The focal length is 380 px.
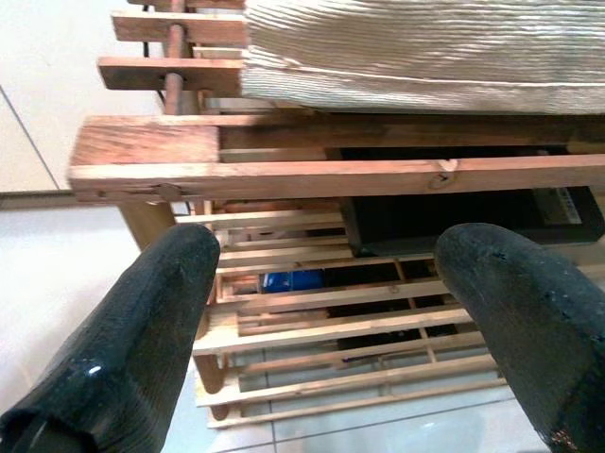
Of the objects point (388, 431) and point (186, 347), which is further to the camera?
point (388, 431)

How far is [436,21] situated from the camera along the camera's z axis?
12.9 centimetres

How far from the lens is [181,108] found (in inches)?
7.93

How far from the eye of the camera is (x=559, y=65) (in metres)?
0.146

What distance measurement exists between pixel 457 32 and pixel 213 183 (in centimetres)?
10.9

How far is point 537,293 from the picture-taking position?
0.066m

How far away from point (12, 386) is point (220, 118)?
770 mm

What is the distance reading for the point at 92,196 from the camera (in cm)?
15.4

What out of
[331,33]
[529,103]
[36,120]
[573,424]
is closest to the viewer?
[573,424]

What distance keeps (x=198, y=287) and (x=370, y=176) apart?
4.05 inches

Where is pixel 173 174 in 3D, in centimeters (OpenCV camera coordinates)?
(-5.2, -2.0, 15.2)

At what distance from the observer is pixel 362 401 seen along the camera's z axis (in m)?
0.671

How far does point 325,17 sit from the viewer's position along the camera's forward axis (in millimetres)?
128

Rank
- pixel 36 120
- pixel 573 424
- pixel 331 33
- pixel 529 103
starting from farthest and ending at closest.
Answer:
pixel 36 120 > pixel 529 103 > pixel 331 33 > pixel 573 424

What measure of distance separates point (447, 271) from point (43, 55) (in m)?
0.713

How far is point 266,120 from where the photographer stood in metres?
0.177

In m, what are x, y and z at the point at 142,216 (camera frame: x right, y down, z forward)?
(-0.077, -0.003, 0.181)

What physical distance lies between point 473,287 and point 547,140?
16.0cm

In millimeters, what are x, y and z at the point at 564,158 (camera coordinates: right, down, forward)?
(132, -33, 183)

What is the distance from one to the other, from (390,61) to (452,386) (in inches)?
28.08

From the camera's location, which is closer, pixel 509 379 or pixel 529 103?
pixel 509 379

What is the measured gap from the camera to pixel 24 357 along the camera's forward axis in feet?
2.292

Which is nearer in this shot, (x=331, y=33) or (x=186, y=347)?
(x=186, y=347)
